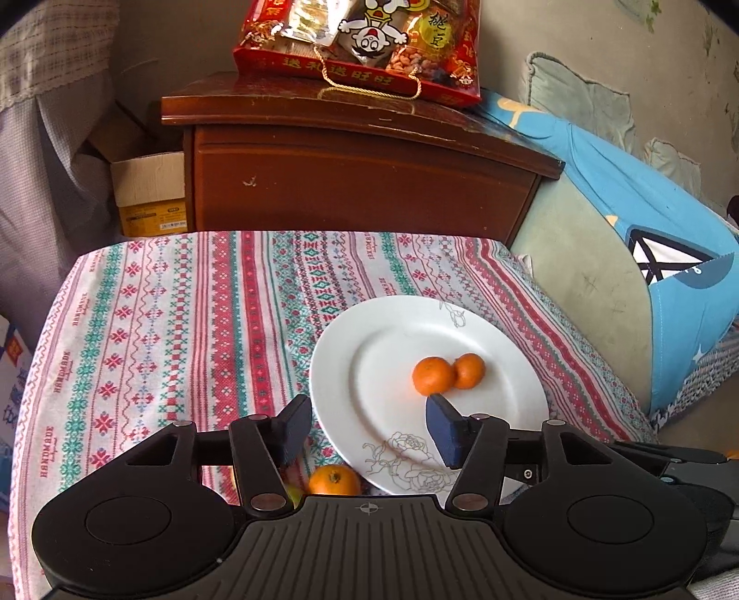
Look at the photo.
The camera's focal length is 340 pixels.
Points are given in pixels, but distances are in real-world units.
need distance the spot at pixel 229,94 to the spot at pixel 554,277
It's about 45.2 centimeters.
Could you estimate how far the striped patterned cloth located at 184,323 is from the camera?
About 26.6 centimeters.
Does the photo show a cardboard box? Return a boolean.
True
Tell me the distance from the viewpoint to the white plate located at 508,369.
About 29.9 centimeters.
How far away from the viewer does the spot at pixel 439,77 sit?
Maybe 44.9 centimeters.
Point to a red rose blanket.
This photo doesn't show any red rose blanket.
